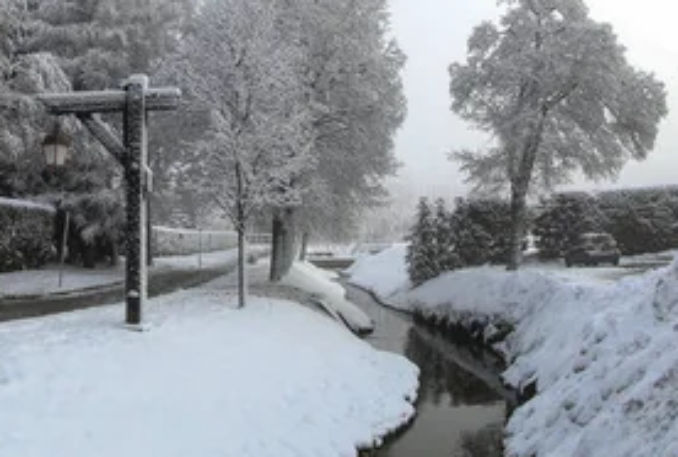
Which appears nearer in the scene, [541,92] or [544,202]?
[541,92]

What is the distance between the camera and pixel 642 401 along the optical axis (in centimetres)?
738

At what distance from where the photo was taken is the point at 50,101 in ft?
38.2

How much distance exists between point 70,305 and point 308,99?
841 cm

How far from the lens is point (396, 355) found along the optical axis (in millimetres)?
16250

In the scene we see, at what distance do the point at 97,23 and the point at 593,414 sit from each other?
22006 mm

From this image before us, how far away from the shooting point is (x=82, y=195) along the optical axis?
25210mm

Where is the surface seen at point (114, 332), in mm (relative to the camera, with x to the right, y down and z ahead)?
(-3348, 1521, 10935)

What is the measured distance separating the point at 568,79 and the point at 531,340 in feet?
37.4

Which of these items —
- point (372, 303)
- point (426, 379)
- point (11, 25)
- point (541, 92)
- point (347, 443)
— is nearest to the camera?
point (347, 443)

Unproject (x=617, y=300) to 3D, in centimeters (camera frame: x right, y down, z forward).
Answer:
(425, 105, 1210)

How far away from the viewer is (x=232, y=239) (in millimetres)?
55350

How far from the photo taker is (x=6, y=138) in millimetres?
20976

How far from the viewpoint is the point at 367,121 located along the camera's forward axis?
22.3 m

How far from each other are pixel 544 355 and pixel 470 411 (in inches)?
61.9

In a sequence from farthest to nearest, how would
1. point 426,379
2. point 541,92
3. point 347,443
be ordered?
point 541,92
point 426,379
point 347,443

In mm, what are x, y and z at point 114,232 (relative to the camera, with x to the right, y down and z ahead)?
(-7968, 100, 25657)

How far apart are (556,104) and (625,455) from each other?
1878 centimetres

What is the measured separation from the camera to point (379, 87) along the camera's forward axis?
2228 centimetres

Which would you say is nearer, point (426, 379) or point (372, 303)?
point (426, 379)

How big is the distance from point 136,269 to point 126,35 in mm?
15954

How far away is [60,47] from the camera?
25236 mm
